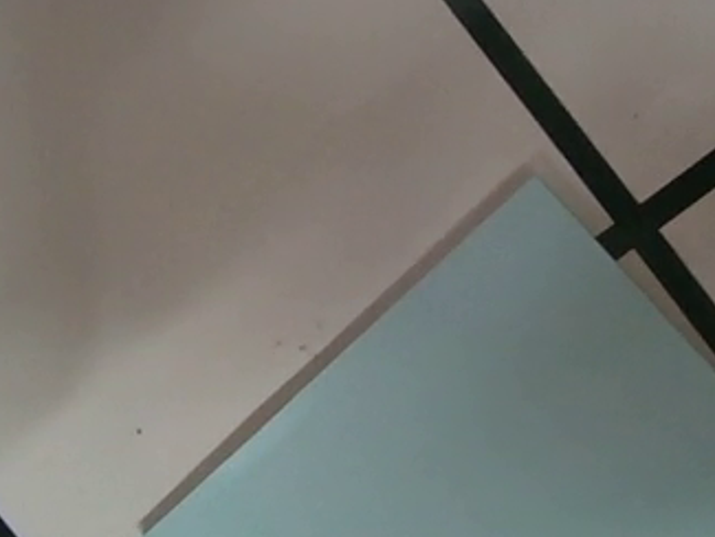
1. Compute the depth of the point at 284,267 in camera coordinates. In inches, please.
4.7 in.
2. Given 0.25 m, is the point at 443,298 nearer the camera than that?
Yes.
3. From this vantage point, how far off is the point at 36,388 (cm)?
12.8 cm.
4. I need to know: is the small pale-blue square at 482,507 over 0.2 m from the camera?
No.
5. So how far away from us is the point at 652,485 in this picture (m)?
0.113 m.
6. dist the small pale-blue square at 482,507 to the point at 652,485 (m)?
0.023 m.
